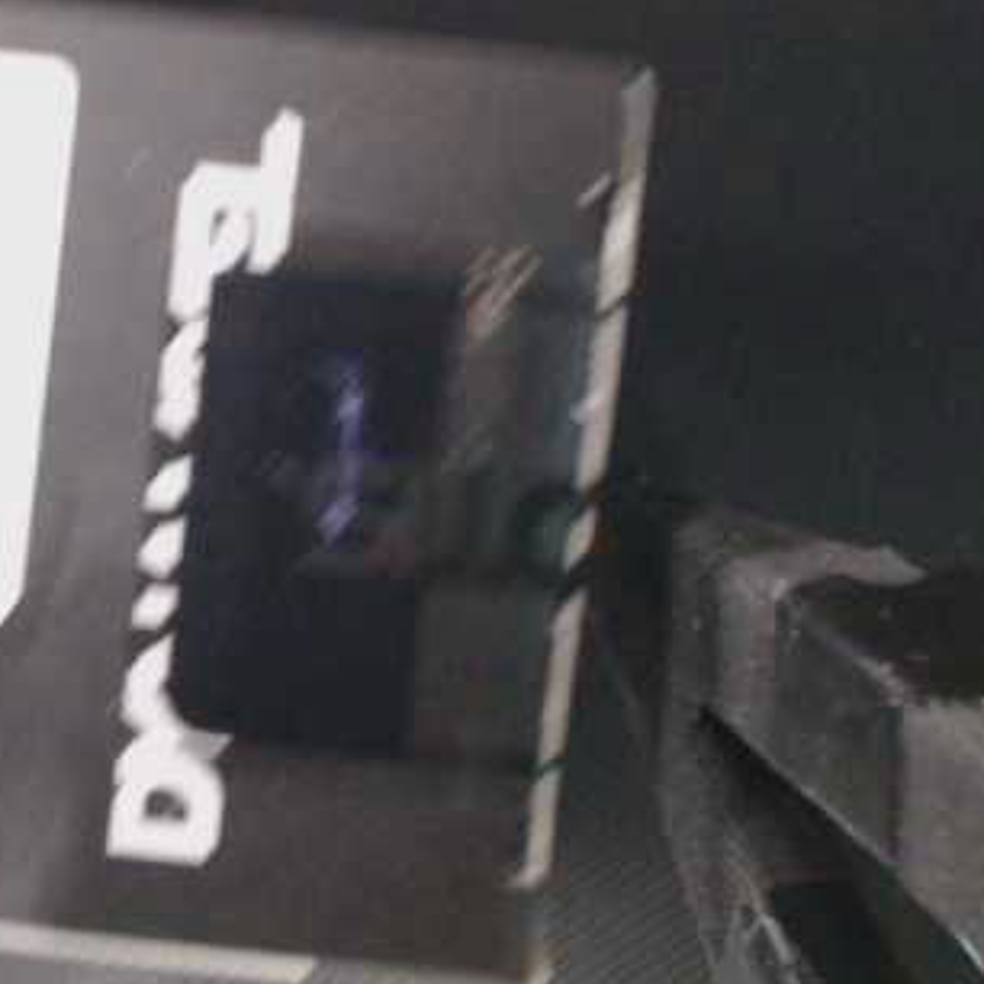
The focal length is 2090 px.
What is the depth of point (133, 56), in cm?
13.5
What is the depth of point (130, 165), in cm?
13.5
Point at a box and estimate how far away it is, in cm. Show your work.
Position in the image: (242, 336)
Edges: (168, 964), (275, 25)
Apparent size = √((275 - 168)² + (964 - 25)²) = 945 px
Physical size ≈ 6.1 cm
Depth = focal length × physical size / apparent size = 2090 × 6.1 / 945 = 13.5 cm
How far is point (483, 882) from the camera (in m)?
0.133
